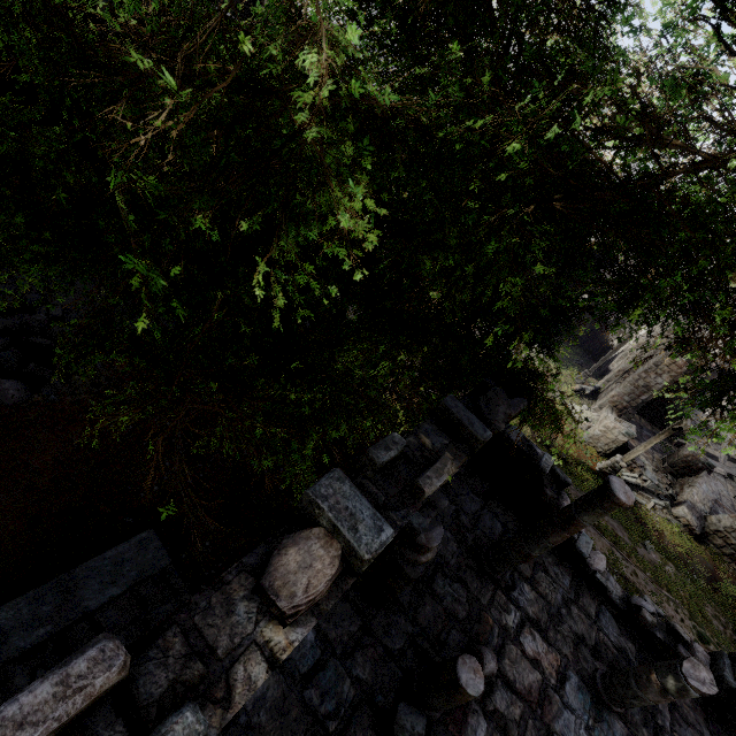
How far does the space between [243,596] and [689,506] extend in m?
24.0

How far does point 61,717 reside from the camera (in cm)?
176

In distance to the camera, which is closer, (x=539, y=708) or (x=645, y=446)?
(x=539, y=708)

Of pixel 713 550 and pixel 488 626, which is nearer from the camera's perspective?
pixel 488 626

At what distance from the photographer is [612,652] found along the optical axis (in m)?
9.20

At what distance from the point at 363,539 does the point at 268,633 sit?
3.03ft

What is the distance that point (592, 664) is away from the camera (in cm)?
874

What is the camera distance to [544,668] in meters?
8.14

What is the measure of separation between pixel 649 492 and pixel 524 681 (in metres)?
15.8

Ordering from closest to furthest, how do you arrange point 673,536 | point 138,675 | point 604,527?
point 138,675 < point 604,527 < point 673,536

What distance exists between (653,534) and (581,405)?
8.51 m

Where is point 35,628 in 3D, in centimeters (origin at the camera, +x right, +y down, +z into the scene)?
(-476, 372, 526)

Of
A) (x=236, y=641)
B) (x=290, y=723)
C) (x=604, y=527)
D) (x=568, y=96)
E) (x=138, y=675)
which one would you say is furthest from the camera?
(x=604, y=527)

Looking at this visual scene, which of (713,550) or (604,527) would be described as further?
(713,550)

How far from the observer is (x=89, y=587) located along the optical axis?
5.81 meters

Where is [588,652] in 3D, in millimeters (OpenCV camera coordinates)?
(5335, 6894, 8914)

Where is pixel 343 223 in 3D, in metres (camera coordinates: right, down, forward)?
(-0.14, -0.82, 2.08)

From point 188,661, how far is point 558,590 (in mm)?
10622

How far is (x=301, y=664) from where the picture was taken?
6262 millimetres

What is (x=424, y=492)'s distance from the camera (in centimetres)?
387

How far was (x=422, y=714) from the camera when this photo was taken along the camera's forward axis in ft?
20.5

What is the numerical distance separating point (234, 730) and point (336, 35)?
809 cm

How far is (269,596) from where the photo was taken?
8.68 ft
